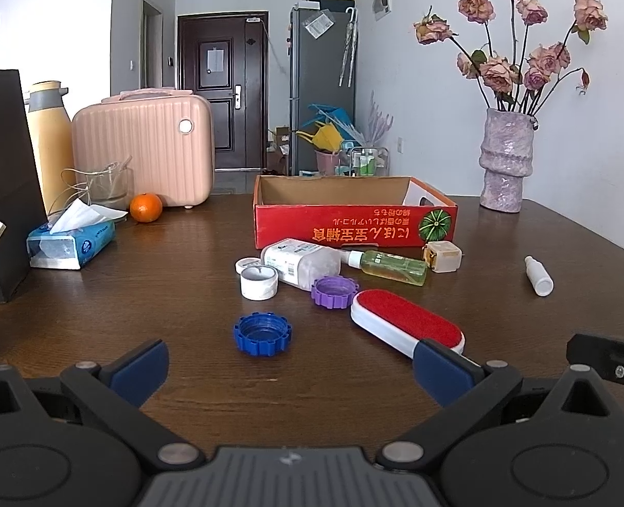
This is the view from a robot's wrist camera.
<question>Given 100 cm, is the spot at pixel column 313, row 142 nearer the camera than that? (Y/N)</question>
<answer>N</answer>
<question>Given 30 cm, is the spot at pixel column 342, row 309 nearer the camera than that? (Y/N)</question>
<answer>N</answer>
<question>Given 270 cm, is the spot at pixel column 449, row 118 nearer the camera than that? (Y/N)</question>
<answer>Y</answer>
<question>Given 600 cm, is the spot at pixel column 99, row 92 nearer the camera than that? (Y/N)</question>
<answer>Y</answer>
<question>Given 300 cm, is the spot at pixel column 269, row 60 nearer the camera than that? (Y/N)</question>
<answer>N</answer>
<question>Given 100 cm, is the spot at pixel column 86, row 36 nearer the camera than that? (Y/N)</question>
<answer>N</answer>
